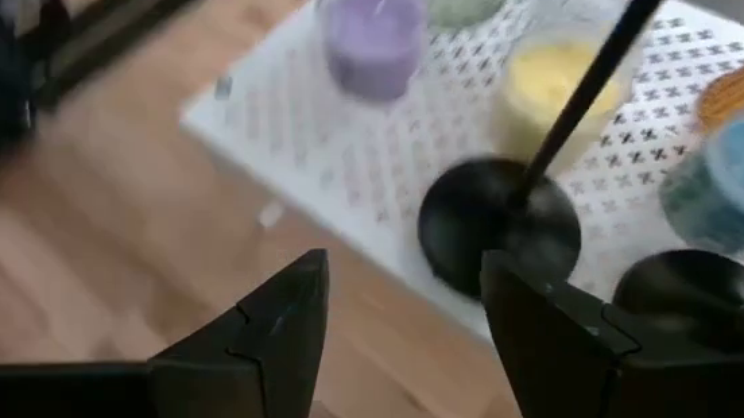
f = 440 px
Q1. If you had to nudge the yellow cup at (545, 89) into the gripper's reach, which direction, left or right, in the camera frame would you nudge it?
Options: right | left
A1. left

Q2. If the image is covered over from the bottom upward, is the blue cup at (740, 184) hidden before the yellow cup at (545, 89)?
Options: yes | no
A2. yes

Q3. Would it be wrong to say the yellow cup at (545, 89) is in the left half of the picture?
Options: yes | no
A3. yes

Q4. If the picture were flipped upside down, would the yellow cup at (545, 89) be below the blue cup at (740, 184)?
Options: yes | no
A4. yes

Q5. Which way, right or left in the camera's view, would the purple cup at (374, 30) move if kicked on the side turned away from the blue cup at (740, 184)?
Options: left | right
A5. right

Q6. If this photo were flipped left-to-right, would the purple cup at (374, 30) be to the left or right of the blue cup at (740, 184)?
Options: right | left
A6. right

